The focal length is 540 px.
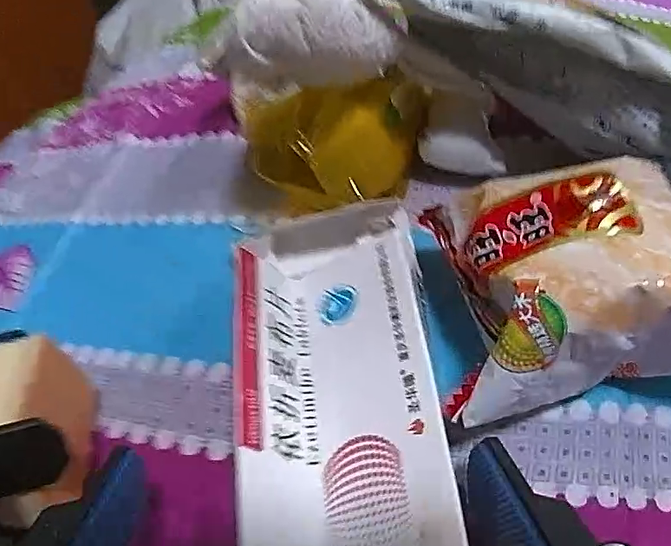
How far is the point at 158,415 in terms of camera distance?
14.1cm

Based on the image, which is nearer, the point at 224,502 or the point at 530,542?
the point at 530,542

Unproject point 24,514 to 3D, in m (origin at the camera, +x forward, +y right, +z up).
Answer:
(0.106, -0.077, -0.058)

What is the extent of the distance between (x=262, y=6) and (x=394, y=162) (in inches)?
2.60

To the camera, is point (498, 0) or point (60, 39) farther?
point (60, 39)

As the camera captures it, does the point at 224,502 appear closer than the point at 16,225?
Yes

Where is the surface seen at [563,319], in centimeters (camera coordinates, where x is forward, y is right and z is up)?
(10.6, 4.9, -0.9)

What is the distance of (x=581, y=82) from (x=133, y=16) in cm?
60.0

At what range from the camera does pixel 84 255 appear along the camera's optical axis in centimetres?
19.4

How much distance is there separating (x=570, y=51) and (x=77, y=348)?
7.10 inches

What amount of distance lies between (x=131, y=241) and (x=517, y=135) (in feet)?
0.479

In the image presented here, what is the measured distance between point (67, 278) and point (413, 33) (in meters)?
0.152

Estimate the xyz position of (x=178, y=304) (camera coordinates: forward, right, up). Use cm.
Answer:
(16.6, -5.0, -1.0)

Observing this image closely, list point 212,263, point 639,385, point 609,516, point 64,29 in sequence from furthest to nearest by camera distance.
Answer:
point 64,29
point 212,263
point 639,385
point 609,516

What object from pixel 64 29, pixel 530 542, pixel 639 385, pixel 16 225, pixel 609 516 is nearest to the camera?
pixel 530 542

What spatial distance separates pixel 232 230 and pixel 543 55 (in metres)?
0.117

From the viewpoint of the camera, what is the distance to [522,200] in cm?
11.9

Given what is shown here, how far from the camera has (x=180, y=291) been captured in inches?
6.67

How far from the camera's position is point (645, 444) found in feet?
0.379

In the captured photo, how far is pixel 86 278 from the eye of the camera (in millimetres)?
185

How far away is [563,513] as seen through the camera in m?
0.083

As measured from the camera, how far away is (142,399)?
145 mm

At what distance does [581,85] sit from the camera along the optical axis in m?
0.137
